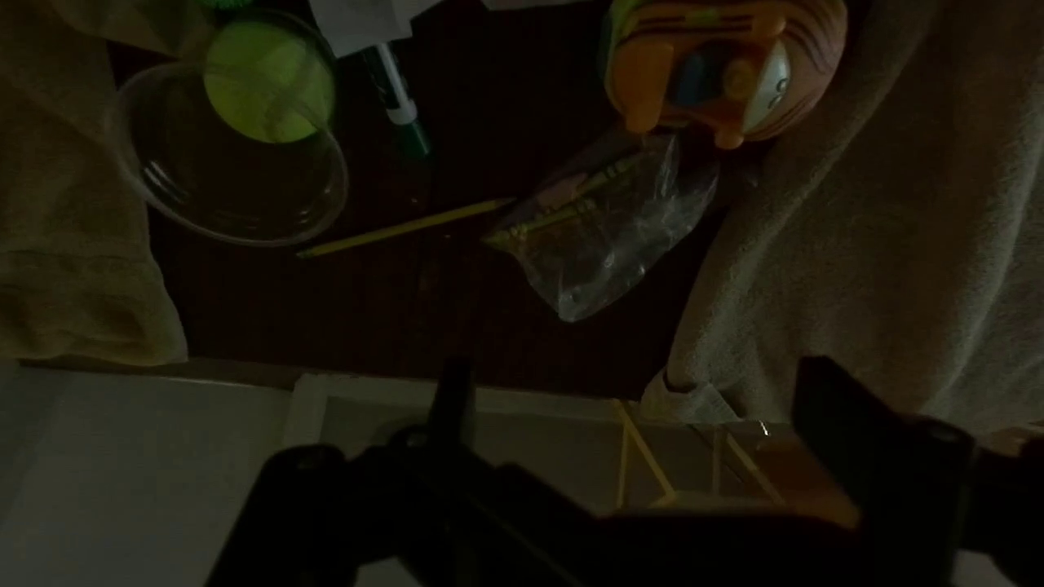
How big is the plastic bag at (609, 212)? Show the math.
Actual size ≈ 13.6 cm
Edge pixels: (533, 287), (678, 145)
Size in pixels = √((678 - 533)² + (287 - 145)²) = 203 px
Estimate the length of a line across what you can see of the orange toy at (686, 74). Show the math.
Actual size ≈ 11.3 cm
Edge pixels: (604, 74), (833, 74)
Size in pixels = 833 - 604 = 229 px
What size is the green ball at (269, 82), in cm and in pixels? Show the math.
Actual size ≈ 5.5 cm
Edge pixels: (248, 136), (290, 31)
Size in pixels = √((290 - 248)² + (136 - 31)²) = 113 px
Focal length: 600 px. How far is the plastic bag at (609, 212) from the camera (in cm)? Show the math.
Depth = focal length · actual size / size in pixels = 600 · 13.6 / 203 = 40.2 cm
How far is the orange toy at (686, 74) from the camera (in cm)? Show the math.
Depth = focal length · actual size / size in pixels = 600 · 11.3 / 229 = 29.6 cm
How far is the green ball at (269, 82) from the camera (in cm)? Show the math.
Depth = focal length · actual size / size in pixels = 600 · 5.5 / 113 = 29.2 cm
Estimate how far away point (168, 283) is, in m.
0.469
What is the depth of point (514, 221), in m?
0.418
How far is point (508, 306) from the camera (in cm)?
50.1
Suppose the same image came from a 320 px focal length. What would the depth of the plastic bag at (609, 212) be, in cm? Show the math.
Depth = focal length · actual size / size in pixels = 320 · 13.6 / 203 = 21.4 cm
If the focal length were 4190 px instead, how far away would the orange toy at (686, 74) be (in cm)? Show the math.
Depth = focal length · actual size / size in pixels = 4190 · 11.3 / 229 = 206.8 cm
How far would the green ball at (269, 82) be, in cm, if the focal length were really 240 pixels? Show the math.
Depth = focal length · actual size / size in pixels = 240 · 5.5 / 113 = 11.7 cm
